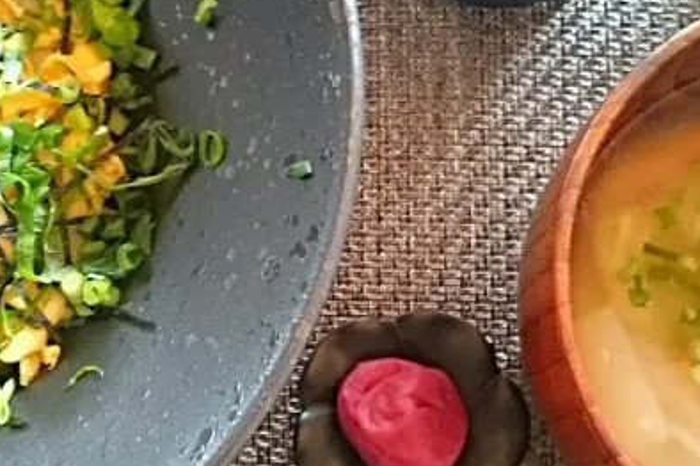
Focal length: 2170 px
How far is the flower-shaped small dish seen at [477, 452] from me, looking through this camera (meters)? Leave out the unit. -> 0.503
